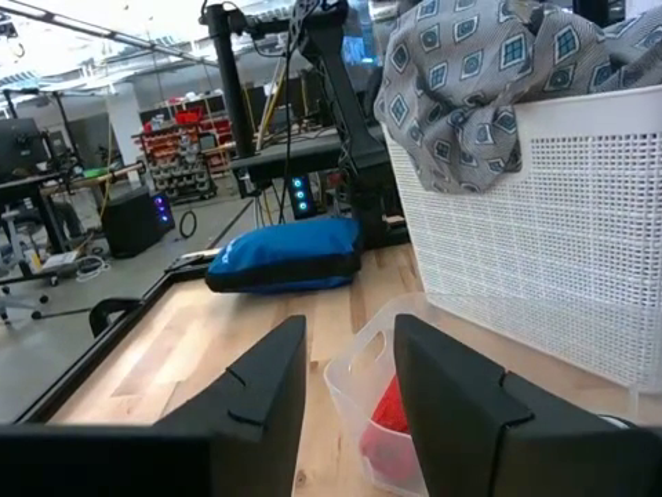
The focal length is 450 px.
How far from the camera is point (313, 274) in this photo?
0.627 m

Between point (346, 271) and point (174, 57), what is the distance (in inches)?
228.87

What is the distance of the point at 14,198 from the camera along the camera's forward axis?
3509mm

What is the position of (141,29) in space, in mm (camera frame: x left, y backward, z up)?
(2316, -5335, 2666)

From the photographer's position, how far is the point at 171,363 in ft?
1.704

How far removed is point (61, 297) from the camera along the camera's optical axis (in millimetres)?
3677

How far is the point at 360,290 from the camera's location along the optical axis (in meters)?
0.617

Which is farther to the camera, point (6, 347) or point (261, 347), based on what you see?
point (6, 347)

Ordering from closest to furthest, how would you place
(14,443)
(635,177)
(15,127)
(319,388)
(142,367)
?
(14,443)
(635,177)
(319,388)
(142,367)
(15,127)

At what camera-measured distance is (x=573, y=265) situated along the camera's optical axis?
13.18 inches

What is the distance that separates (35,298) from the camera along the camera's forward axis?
359.9 centimetres

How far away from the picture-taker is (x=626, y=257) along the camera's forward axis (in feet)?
0.989

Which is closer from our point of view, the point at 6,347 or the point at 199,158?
the point at 6,347

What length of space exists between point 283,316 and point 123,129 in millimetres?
5687

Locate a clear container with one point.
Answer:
[384,402]

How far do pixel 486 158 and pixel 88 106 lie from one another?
6029 mm

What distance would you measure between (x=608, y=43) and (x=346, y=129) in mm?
459

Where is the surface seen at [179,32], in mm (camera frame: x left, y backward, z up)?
(1888, -5488, 2694)
